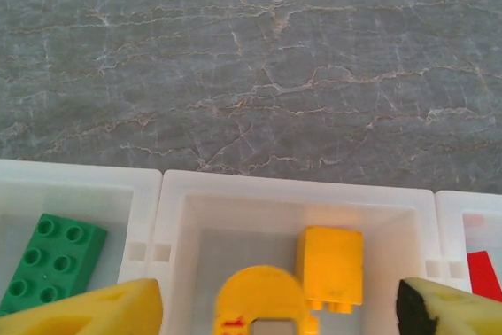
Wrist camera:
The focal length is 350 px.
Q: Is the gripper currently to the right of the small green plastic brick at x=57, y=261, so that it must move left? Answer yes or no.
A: yes
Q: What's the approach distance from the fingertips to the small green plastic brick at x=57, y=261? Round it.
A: I'd say 7 cm.
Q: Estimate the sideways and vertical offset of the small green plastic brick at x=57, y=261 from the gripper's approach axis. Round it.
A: Shift 12 cm to the left and 5 cm down.
